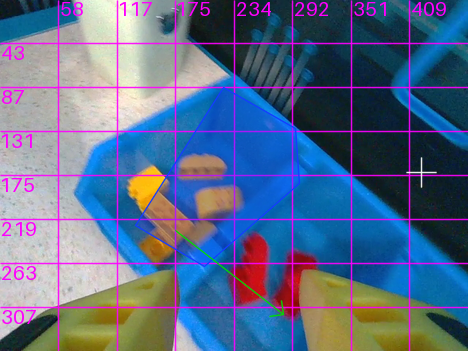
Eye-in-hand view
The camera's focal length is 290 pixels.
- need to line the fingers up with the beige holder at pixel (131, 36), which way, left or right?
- left
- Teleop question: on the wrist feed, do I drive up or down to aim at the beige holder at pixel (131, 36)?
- up
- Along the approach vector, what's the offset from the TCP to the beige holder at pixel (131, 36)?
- 0.337m
